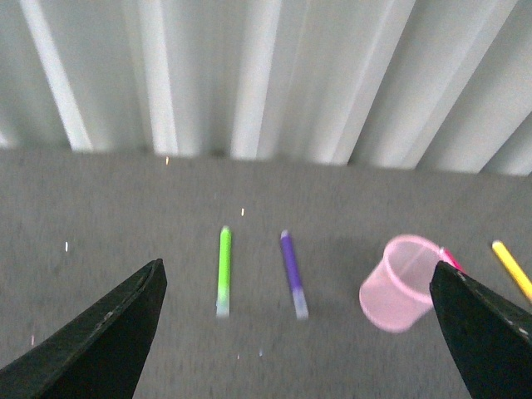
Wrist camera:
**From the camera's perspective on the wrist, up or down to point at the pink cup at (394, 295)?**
down

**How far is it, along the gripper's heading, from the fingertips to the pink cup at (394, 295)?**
approx. 20.1 cm

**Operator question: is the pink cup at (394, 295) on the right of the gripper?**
yes

